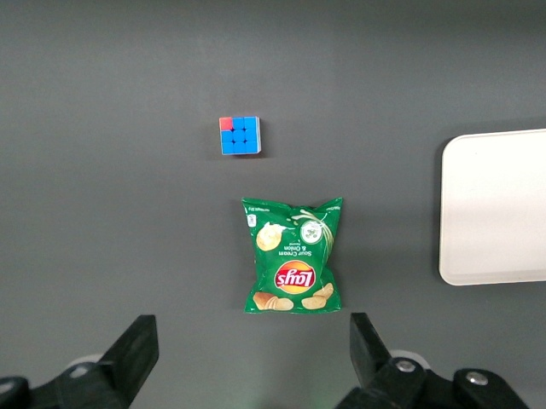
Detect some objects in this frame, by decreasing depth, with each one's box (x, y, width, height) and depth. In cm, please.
- white tray: [439, 130, 107, 155]; 56.3 cm
- green chip bag: [242, 198, 101, 116]; 53.3 cm
- rubik's cube: [219, 117, 42, 38]; 49.9 cm

